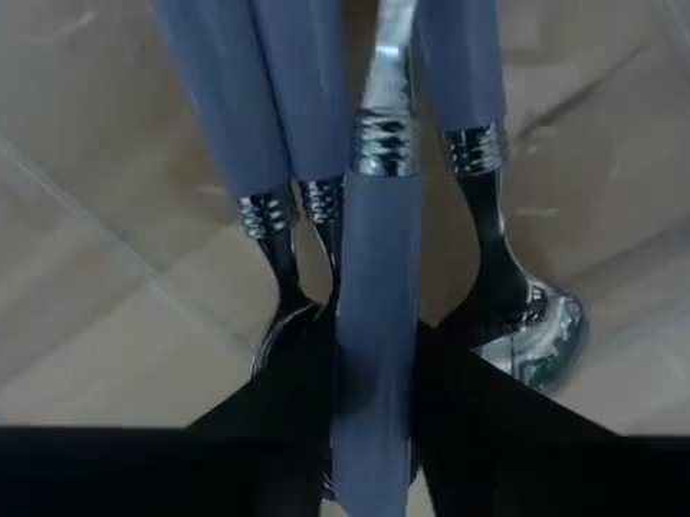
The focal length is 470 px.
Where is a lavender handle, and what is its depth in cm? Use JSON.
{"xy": [209, 26], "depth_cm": 7.1}
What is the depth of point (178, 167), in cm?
9.5
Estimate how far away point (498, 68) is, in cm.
7.7
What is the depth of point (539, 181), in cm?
9.1
